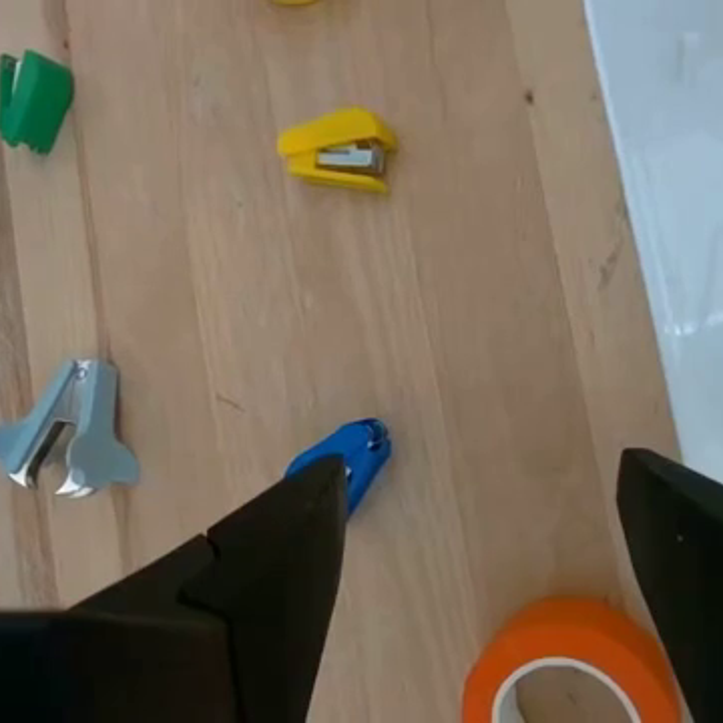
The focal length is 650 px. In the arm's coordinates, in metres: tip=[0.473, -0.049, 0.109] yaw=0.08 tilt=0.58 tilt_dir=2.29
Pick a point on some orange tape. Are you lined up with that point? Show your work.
Orange tape: at (569, 633)
Spot straight below the gripper: (570, 453)
Error right in the picture ≈ 0.001 m
Error up in the picture ≈ -0.049 m
Picture right, in the arm's axes = (cos(yaw), sin(yaw)) = (cos(0.08), sin(0.08)) = (0.997, 0.080)
Picture up, in the arm's axes = (-sin(yaw), cos(yaw)) = (-0.080, 0.997)
Move = error right · picture right + error up · picture up = 0.001 · (0.997, 0.080) + (-0.049) · (-0.080, 0.997) = (0.005, -0.049) m
New position = tip + move = (0.473, -0.049) + (0.005, -0.049) = (0.478, -0.098) m
Length of the move = √(0.005² + (-0.049)²) = 0.049 m
Lined up (within 0.02 m)? 0.049 ≥ 0.02, so no
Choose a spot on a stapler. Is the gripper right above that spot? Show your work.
Stapler: at (332, 149)
Spot straight below the gripper: (570, 453)
Error right in the picture ≈ -0.076 m
Error up in the picture ≈ 0.102 m
Picture right, in the arm's axes = (cos(yaw), sin(yaw)) = (cos(0.08), sin(0.08)) = (0.997, 0.080)
Picture up, in the arm's axes = (-sin(yaw), cos(yaw)) = (-0.080, 0.997)
Move = error right · picture right + error up · picture up = -0.076 · (0.997, 0.080) + 0.102 · (-0.080, 0.997) = (-0.084, 0.096) m
New position = tip + move = (0.473, -0.049) + (-0.084, 0.096) = (0.389, 0.047) m
Length of the move = √((-0.084)² + 0.096²) = 0.128 m
Lined up (within 0.02 m)? 0.128 ≥ 0.02, so no
